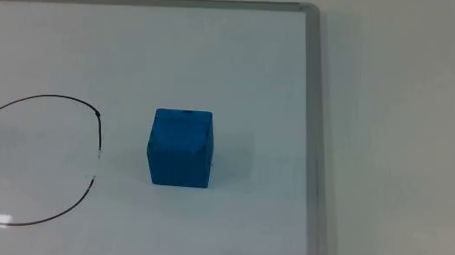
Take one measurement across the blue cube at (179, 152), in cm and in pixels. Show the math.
Real size: about 6.8 cm
Edge pixels: (177, 186), (183, 110)
Size in pixels = sqrt((183 - 177)^2 + (186 - 110)^2) = 76 px
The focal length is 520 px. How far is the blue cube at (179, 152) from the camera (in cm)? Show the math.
Depth = focal length * real size / size in pixels = 520 * 6.8 / 76 = 46.5 cm
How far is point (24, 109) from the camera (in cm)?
54.0
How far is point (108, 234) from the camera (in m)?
0.442
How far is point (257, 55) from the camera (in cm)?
58.7
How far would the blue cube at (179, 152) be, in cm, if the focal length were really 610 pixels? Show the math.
Depth = focal length * real size / size in pixels = 610 * 6.8 / 76 = 54.6 cm
